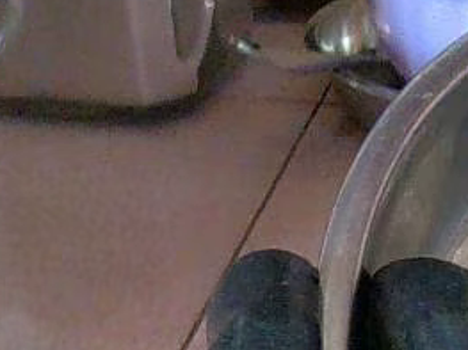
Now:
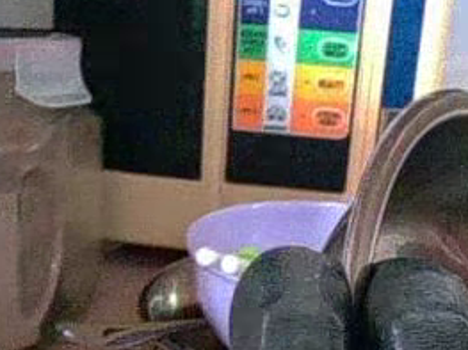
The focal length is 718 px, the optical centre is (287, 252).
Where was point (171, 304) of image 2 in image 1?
[343, 43]
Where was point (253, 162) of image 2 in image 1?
out of view
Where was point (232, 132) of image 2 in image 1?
out of view
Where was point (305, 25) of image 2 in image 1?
out of view
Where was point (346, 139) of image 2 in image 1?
out of view
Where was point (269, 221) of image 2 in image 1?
out of view
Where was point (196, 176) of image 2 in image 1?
out of view
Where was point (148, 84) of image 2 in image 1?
out of view
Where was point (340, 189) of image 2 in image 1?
out of view
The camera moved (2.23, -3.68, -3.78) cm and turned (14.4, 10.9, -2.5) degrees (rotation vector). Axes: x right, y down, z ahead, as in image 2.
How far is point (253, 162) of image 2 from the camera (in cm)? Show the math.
In image 1: out of view, so can't triangulate
Estimated depth ~ 41.2 cm
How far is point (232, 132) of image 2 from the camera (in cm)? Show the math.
In image 1: out of view, so can't triangulate
Estimated depth ~ 40.8 cm
